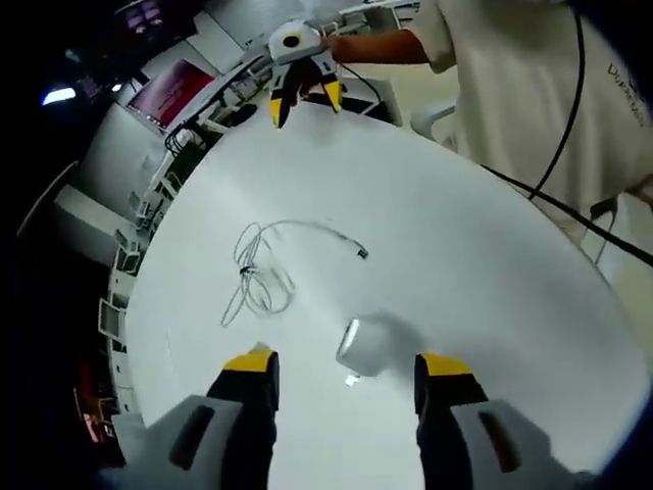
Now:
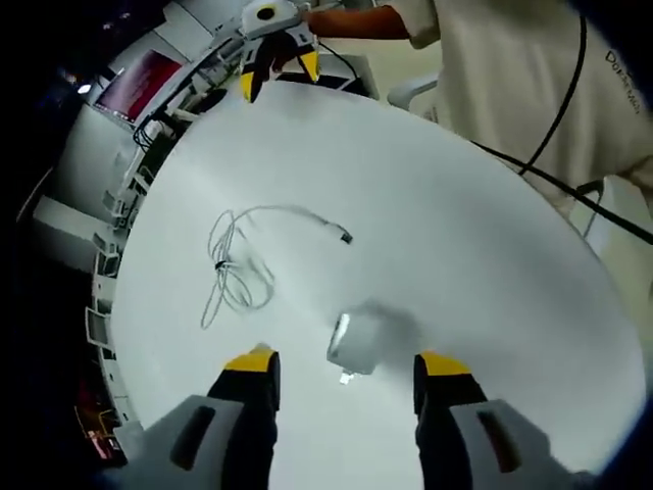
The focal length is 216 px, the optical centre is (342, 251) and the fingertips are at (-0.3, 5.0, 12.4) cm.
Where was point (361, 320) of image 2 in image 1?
[372, 327]
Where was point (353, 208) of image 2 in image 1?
[370, 226]
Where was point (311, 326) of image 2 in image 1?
[325, 330]
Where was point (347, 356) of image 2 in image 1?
[354, 359]
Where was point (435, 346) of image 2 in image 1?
[440, 350]
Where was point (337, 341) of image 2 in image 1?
[346, 344]
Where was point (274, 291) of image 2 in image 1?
[294, 298]
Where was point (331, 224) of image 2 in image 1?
[349, 239]
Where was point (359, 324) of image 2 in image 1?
[368, 329]
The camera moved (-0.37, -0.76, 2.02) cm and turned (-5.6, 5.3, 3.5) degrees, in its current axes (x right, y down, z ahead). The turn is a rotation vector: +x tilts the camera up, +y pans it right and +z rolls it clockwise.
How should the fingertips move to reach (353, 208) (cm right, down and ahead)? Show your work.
In image 1: (370, 226)
Lens distortion: small
Without the rotation = (370, 226) rotated by (5.6, -5.3, -3.5) degrees = (348, 203)
Parallax in x = 348 - 353 = -5 px, too small to triangulate
Depth by eye ≈ 19.2 cm
Right of the camera = (x - centre x) × depth / focal length = (353 - 342) × 19.2 / 216 = 1.0 cm
Down from the camera = (y - centre y) × depth / focal length = (208 - 251) × 19.2 / 216 = -3.8 cm
Offset = (right, down, depth) - fingertips = (1.0, -3.8, 19.2) - (-0.3, 5.0, 12.4) = (1.3, -8.8, 6.8) cm
Between the fingers? no
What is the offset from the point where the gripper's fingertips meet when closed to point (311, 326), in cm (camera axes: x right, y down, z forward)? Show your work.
In image 1: (325, 330)
Lens distortion: too large to triangulate
Depth by eye ≈ 18.1 cm
Right of the camera ≈ -2.7 cm
Down from the camera ≈ 6.6 cm
Offset = (right, down, depth) - fingertips = (-2.7, 6.6, 18.1) - (-0.3, 5.0, 12.4) = (-2.4, 1.6, 5.7) cm
Between the fingers? no
